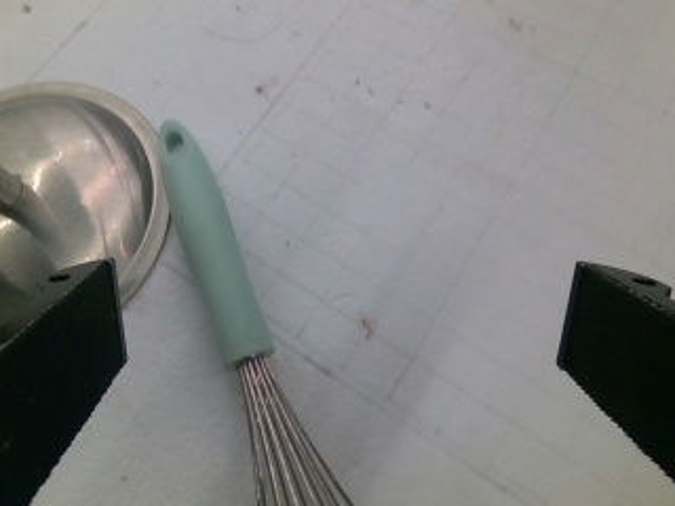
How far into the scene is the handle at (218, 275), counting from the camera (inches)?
roughly 7.6 inches
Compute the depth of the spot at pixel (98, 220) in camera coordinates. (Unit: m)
roughly 0.213 meters
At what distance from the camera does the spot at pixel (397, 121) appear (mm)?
roughly 241 millimeters
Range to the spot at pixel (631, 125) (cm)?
roughly 24.5 centimeters
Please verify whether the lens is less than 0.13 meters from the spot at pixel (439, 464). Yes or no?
no
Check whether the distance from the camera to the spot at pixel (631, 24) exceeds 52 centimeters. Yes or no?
no
